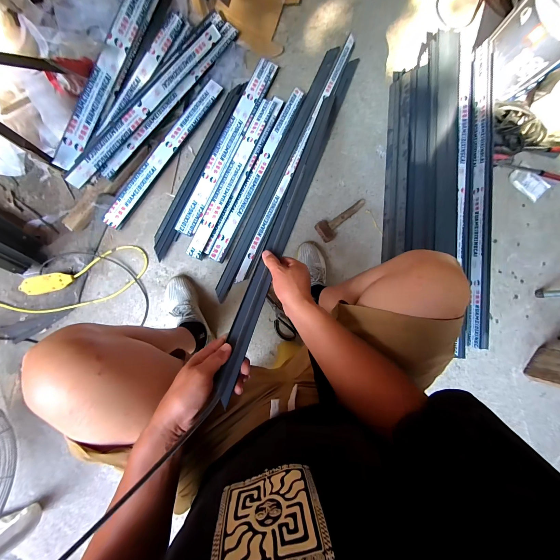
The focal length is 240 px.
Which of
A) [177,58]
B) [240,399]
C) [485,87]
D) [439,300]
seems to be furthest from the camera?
[485,87]

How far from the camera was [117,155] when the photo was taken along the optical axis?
2.685ft

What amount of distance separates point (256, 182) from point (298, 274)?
0.577 metres

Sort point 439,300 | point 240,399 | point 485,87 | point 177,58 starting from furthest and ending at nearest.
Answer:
point 485,87, point 177,58, point 240,399, point 439,300

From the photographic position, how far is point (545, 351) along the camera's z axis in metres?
0.971

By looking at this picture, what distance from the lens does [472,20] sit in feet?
3.694

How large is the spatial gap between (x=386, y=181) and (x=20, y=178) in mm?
1356

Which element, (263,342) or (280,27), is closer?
(263,342)

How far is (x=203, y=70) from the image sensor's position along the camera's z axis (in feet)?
2.977

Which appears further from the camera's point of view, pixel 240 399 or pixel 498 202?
pixel 498 202

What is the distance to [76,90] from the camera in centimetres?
78.8

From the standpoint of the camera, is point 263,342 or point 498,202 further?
point 498,202

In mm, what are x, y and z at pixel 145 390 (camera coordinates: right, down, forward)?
(-204, 169, 365)

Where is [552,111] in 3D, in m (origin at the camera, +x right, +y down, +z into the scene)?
(1.291, -0.797, 1.140)

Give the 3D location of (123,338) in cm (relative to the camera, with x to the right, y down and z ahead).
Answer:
(-25.5, 9.6, 39.2)

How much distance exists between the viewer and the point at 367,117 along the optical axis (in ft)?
3.294

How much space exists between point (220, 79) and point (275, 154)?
0.370 meters

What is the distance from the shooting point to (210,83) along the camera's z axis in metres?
0.928

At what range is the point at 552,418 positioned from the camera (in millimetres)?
976

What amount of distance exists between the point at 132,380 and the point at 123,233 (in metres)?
0.693

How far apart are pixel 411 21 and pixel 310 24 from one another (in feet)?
1.555

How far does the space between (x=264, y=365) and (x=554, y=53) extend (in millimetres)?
1545

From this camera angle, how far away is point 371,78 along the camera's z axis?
1.017 meters
